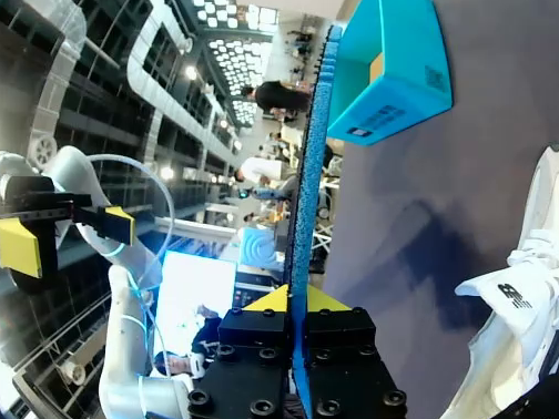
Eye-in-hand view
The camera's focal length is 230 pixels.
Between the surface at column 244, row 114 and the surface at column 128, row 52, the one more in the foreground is the surface at column 128, row 52.
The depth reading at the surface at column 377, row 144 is 0.57 m.
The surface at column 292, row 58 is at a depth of 6.08 m.
